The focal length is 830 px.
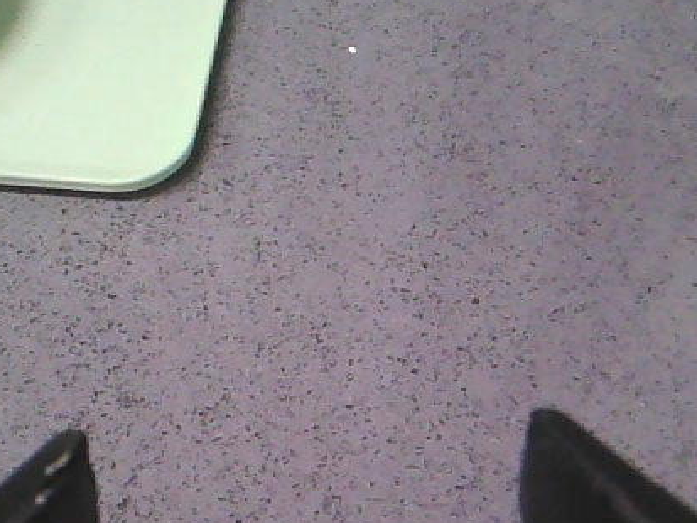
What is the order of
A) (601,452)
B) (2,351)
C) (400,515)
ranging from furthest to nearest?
(2,351)
(400,515)
(601,452)

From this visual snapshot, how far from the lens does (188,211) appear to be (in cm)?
37.2

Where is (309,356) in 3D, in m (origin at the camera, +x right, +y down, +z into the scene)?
(-0.016, 0.038, 0.332)

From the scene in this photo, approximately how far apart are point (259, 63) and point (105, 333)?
0.572 ft

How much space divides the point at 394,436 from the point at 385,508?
0.091 ft

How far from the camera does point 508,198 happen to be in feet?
1.27

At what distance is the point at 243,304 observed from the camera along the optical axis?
0.34 metres

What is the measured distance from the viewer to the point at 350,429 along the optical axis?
0.31m

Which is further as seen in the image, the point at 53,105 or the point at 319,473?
the point at 53,105

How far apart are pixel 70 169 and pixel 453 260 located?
17.9 cm

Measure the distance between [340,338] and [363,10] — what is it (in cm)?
21.2

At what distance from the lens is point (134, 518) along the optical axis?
0.29 meters

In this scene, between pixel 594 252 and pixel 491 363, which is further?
pixel 594 252

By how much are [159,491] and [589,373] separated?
171mm

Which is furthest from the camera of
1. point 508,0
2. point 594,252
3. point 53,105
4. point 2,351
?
point 508,0

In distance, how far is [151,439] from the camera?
0.31 meters

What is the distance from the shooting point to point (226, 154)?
394 millimetres

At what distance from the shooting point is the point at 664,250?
373mm

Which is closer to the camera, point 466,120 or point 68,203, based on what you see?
point 68,203

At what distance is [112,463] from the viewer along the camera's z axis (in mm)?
301

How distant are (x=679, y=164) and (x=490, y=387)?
0.16 meters

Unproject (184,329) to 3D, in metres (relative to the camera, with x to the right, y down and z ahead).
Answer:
(-0.067, 0.028, 0.336)

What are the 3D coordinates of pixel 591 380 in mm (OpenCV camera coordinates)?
(95, 46, 333)
